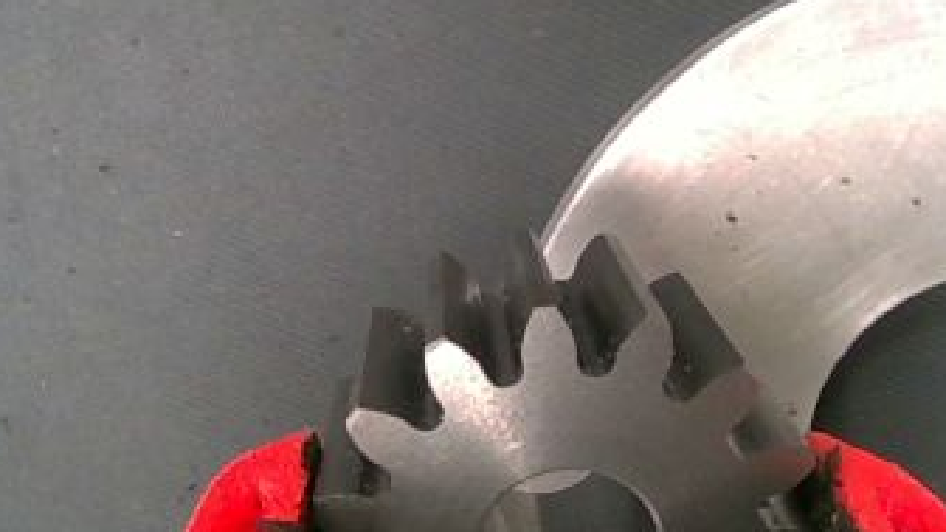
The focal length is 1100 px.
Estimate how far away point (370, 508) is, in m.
0.085
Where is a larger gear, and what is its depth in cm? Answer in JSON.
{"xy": [558, 516], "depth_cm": 9.9}
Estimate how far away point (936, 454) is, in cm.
16.5
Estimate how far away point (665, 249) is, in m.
0.153
